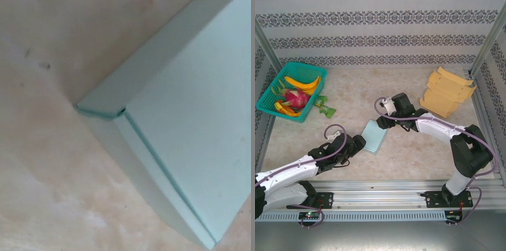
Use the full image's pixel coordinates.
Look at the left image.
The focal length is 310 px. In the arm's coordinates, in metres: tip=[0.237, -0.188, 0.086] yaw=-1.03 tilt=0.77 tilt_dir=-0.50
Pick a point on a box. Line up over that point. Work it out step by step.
Box: at (208, 108)
Where the gripper would land: (49, 169)
Error right in the picture ≈ 0.066 m
Error up in the picture ≈ 0.030 m
Picture right, in the arm's axes = (cos(yaw), sin(yaw)) = (cos(-1.03), sin(-1.03)) = (0.515, -0.857)
Picture up, in the arm's axes = (-sin(yaw), cos(yaw)) = (0.857, 0.515)
Move = error right × picture right + error up × picture up = 0.066 × (0.515, -0.857) + 0.030 × (0.857, 0.515) = (0.060, -0.041) m
New position = tip + move = (0.237, -0.188) + (0.060, -0.041) = (0.297, -0.229) m
Distance to move = √(0.060² + (-0.041)²) = 0.073 m
Lined up to begin with (within 0.02 m)? 0.073 ≥ 0.02, so no
